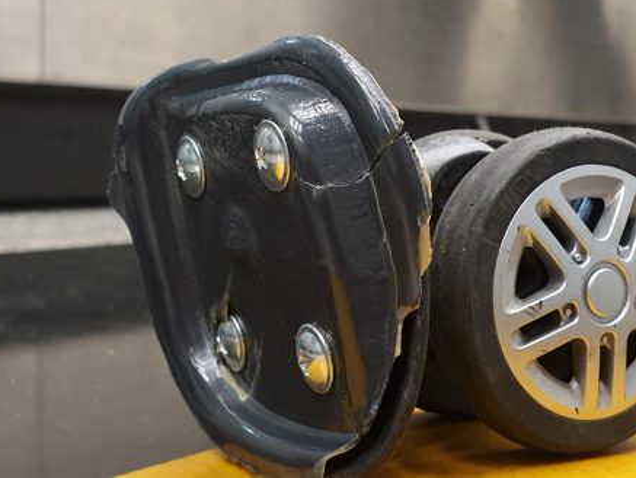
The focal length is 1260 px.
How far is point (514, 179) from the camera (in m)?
0.210
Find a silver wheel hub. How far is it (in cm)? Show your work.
Pixel: (591, 290)
Edges: (582, 418), (597, 165)
Apparent size = √((597 - 582)² + (418 - 165)²) = 253 px
True size ≈ 4.4 cm
Depth = focal length · true size / apparent size = 1260 · 4.4 / 253 = 21.9 cm
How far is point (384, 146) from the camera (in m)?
0.187
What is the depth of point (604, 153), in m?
0.222
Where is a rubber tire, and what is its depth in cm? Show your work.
Pixel: (476, 271)
Edges: (540, 449), (543, 131)
Apparent size = √((543 - 540)² + (449 - 131)²) = 318 px
True size ≈ 5.3 cm
Depth = focal length · true size / apparent size = 1260 · 5.3 / 318 = 21.0 cm
